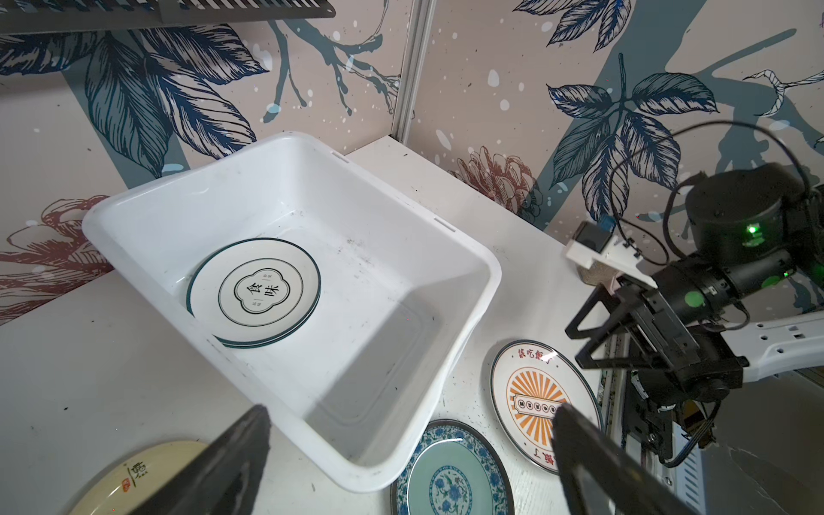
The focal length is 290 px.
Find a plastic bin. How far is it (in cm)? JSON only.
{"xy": [347, 383], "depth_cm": 40.4}
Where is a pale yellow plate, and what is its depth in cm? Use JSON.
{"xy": [138, 476], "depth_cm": 29.9}
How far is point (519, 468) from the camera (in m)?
0.390
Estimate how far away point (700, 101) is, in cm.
50.3
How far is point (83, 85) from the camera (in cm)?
33.1
